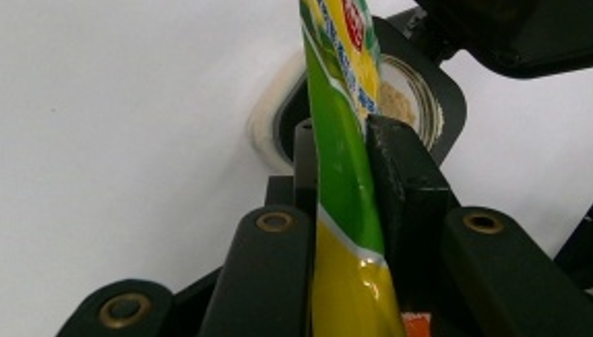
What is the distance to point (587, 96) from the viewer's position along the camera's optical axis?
0.326 m

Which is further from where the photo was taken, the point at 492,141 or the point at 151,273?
the point at 492,141

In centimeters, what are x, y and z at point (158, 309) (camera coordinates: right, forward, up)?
(-1.9, 6.2, -1.9)

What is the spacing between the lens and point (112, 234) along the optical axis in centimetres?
24.4

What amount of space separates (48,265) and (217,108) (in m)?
0.120

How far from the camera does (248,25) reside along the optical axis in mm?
254

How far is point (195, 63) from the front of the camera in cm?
24.7

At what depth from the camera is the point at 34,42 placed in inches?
8.84

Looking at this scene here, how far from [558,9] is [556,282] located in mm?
119

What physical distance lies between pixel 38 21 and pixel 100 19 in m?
0.029

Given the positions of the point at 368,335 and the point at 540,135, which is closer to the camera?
the point at 368,335

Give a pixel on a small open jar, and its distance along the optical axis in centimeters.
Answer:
[410, 106], 20.4 centimeters

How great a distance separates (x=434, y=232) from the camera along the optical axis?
8.4 cm

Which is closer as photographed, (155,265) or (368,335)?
(368,335)

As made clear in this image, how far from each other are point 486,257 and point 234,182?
0.203 m

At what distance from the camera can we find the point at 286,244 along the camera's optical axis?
0.072 metres

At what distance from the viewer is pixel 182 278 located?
0.257 metres

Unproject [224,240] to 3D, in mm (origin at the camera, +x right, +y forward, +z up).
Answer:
(-41, 262, -41)
